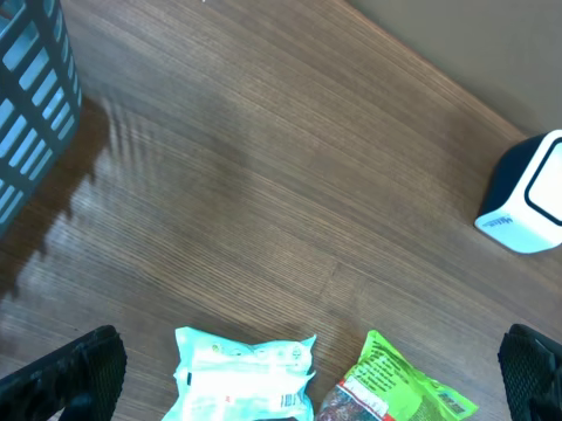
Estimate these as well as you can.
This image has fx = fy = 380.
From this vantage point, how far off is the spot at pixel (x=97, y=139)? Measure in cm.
35.7 cm

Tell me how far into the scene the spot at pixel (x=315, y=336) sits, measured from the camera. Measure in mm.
370 mm

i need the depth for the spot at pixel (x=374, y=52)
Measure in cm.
44.5 cm

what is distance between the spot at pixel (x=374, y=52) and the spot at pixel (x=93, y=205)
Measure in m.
0.345 m

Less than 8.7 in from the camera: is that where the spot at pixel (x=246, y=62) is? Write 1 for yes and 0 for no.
0

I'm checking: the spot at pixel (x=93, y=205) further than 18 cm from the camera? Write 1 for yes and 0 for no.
1

